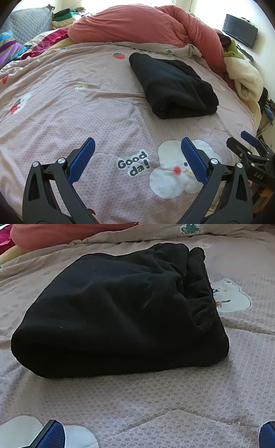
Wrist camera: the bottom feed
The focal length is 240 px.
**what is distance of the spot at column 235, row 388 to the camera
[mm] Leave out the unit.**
173

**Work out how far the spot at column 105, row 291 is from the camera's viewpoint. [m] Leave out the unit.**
0.228

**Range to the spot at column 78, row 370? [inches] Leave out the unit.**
8.7

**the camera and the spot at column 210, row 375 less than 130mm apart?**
no

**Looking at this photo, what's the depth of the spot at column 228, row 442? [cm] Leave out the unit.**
13.8

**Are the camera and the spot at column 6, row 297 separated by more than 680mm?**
no

